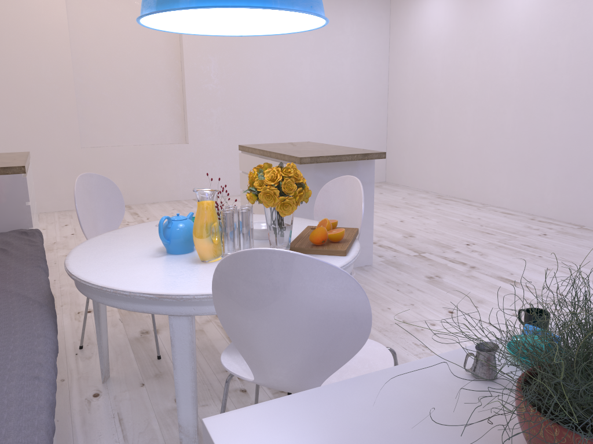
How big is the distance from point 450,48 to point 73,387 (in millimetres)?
5650

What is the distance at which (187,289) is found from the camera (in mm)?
1561

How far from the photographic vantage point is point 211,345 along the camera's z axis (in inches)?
101

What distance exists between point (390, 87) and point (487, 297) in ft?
16.0

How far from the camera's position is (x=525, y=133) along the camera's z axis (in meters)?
5.37

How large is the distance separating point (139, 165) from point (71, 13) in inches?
70.6

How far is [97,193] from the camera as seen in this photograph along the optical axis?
270 centimetres

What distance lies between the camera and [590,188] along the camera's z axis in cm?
478

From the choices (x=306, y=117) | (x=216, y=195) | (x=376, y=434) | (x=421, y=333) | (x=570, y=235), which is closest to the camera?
(x=376, y=434)

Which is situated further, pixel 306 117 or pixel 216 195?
pixel 306 117

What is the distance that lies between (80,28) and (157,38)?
0.83 m

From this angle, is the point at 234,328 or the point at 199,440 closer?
the point at 234,328

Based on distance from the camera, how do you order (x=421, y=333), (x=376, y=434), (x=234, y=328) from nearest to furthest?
(x=376, y=434)
(x=234, y=328)
(x=421, y=333)

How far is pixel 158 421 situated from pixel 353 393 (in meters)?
1.22

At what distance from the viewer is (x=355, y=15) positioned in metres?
6.97

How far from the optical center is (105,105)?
5.97 meters

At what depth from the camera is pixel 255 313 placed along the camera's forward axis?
1.29 m

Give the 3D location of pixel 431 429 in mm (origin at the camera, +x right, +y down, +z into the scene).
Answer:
(235, 363, 898)

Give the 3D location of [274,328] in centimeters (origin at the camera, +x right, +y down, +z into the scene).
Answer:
(-6, 26, 127)

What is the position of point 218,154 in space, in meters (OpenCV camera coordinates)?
(-0.99, -0.86, 6.53)

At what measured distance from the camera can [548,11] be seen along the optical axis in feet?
16.3

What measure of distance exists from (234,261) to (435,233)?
369 cm

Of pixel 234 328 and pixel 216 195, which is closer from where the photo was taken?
pixel 234 328
